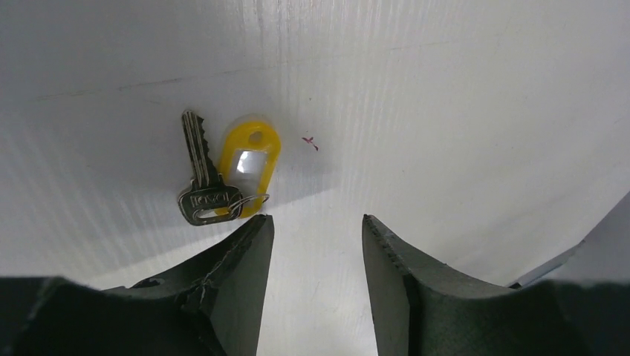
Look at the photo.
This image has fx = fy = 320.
**The spot at (212,226) — depth (centimeters)? Round it.**
15

**What distance is the yellow tag from the camera at (centimeters)? Round it. It may not be in the frame, in which case answer 'N/A'.**
13

**Work out how far the spot at (411,95) is from the camera's viewpoint. Report lengths in centimeters. Round it.**
16

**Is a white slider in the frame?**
no

